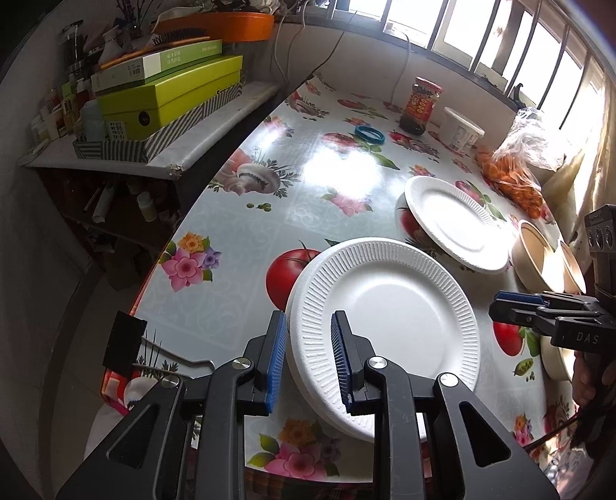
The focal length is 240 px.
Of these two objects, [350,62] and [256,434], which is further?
[350,62]

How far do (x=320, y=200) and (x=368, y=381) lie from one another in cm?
20.9

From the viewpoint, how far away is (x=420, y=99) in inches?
14.86

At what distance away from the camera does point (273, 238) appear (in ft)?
0.704

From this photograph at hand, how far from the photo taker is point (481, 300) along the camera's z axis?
0.695 ft

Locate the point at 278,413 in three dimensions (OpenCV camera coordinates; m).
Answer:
(-0.019, 0.104, 0.133)

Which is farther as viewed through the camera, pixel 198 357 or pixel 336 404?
pixel 198 357

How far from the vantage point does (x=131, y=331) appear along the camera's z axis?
0.142 m

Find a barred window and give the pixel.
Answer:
[481, 34]

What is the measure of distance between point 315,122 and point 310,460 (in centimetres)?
45.7

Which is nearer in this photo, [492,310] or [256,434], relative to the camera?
[256,434]

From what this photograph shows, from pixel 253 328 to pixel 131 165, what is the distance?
0.987 ft

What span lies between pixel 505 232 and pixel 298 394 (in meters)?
0.410

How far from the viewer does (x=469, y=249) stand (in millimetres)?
241

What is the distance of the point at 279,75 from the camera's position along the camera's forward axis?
1.696 feet

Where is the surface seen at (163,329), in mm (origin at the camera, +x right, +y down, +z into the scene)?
(-109, 54, 150)

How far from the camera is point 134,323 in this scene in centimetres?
14.6

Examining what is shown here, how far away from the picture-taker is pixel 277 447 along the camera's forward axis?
0.388 ft
